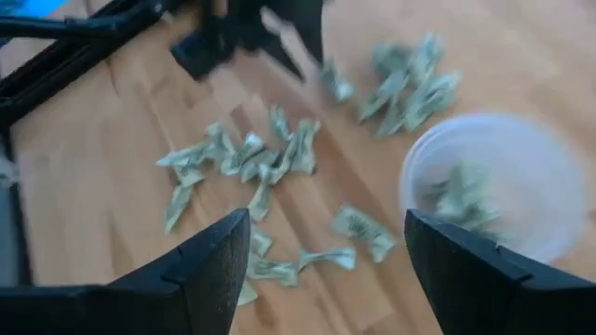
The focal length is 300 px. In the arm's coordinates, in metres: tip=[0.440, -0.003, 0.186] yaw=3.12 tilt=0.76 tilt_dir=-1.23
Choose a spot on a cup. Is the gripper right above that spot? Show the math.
Cup: pixel (484, 186)
Spot straight below the gripper: (381, 254)
Offset right in the picture ~ 0.096 m
Offset up in the picture ~ 0.056 m
Picture right, in the arm's axes = (cos(yaw), sin(yaw)) = (cos(3.12), sin(3.12)) = (-1.000, 0.022)
Picture up, in the arm's axes = (-sin(yaw), cos(yaw)) = (-0.022, -1.000)
Move = offset right * picture right + offset up * picture up = 0.096 * (-1.000, 0.022) + 0.056 * (-0.022, -1.000) = (-0.097, -0.054) m
Target = tip + move = (0.440, -0.003) + (-0.097, -0.054) = (0.343, -0.057) m
Length of the move = sqrt((-0.097)**2 + (-0.054)**2) = 0.111 m
Lined up (within 0.02 m)? 0.111 >= 0.02, so no
